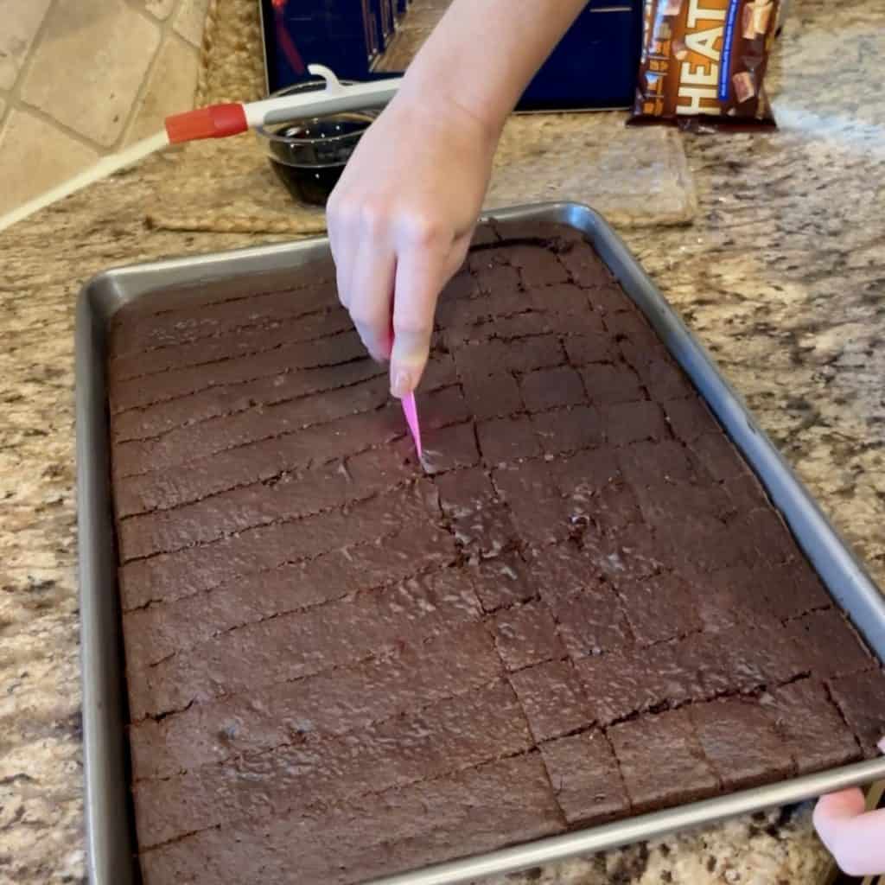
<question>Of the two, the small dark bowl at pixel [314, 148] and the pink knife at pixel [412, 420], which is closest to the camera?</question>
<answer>The pink knife is nearer.</answer>
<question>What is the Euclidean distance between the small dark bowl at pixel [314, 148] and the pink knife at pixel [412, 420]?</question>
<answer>Roughly 351 millimeters in a straight line.</answer>
